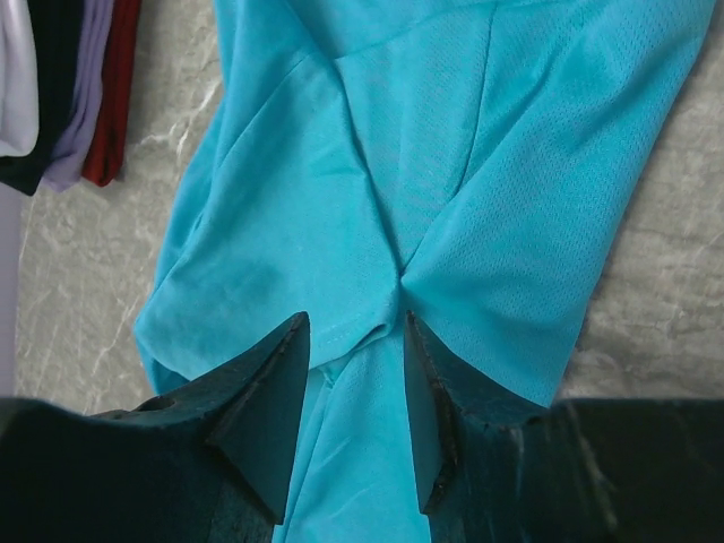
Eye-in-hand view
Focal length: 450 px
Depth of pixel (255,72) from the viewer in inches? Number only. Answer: 8.3
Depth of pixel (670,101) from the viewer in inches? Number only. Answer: 5.4
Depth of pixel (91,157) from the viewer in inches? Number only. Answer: 13.6
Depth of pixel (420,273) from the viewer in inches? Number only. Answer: 7.3
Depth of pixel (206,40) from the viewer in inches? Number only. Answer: 11.1
